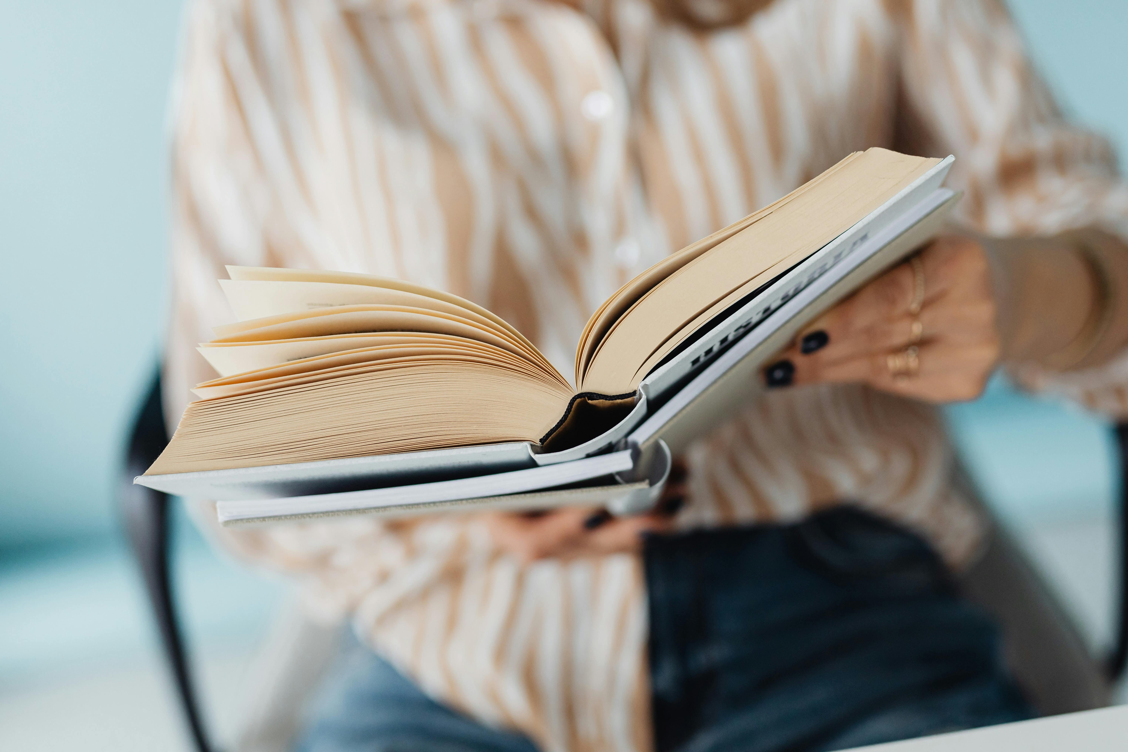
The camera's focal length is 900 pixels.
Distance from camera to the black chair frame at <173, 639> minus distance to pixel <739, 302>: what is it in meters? 0.266 m
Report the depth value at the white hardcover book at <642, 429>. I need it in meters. 0.273 m
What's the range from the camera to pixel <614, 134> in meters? 0.477 m
